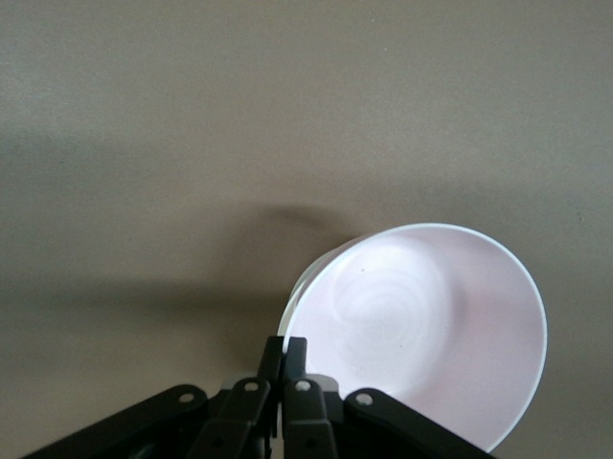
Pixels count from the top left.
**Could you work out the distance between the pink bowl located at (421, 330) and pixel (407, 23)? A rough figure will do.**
17 cm

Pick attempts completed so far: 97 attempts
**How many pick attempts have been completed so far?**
97 attempts

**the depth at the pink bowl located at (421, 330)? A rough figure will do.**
19 cm

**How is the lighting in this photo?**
The lighting is dim and uneven, with soft shadows on the surface.

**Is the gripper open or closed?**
Closed or nearly closed

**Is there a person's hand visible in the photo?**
No, there is no person's hand in view.

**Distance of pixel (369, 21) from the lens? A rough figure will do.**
21 cm

